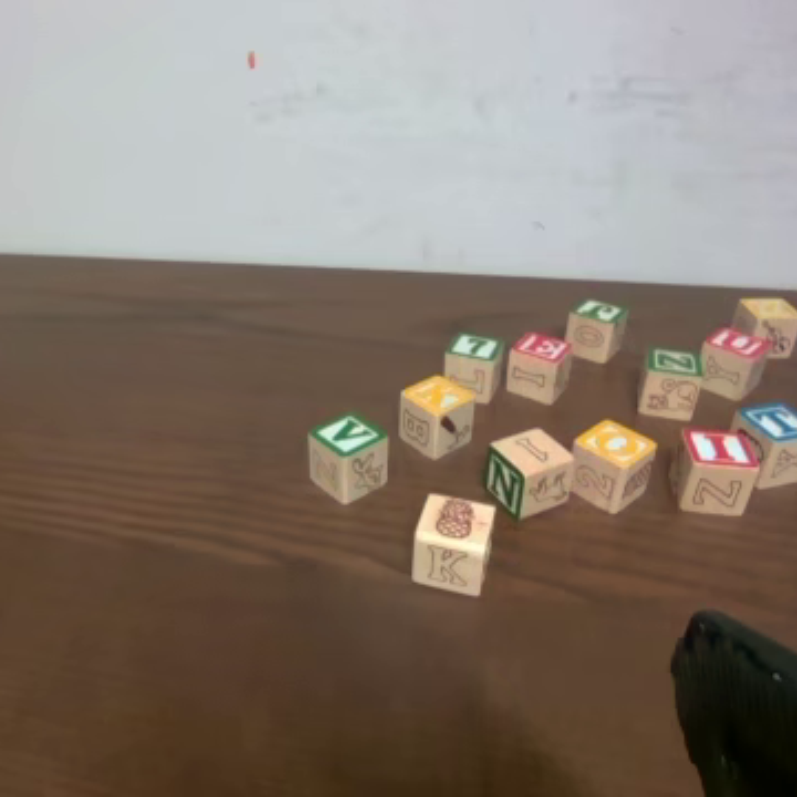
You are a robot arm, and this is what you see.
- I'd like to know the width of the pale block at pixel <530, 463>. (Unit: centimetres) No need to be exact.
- Roughly 4 centimetres
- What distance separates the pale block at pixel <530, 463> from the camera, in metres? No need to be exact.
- Roughly 0.34 metres
